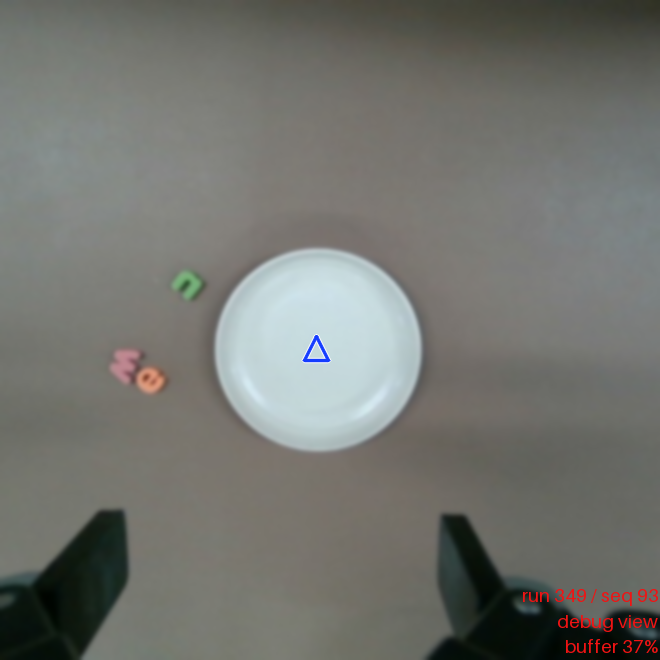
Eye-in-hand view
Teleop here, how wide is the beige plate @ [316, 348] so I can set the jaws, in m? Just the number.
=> 0.200
